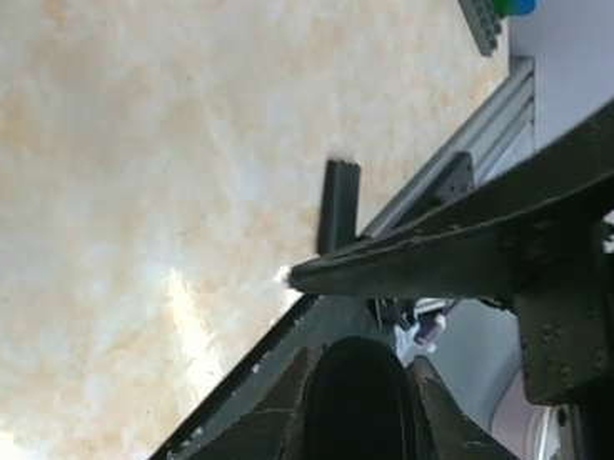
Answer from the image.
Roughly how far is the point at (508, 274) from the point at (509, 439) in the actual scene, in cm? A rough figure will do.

70 centimetres.

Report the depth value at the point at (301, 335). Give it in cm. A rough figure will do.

46 centimetres.

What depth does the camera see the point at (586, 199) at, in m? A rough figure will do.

0.17 metres.

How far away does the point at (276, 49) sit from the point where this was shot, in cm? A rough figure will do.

40 centimetres.

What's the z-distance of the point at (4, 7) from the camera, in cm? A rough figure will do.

26 centimetres.

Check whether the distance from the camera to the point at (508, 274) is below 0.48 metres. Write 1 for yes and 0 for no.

1

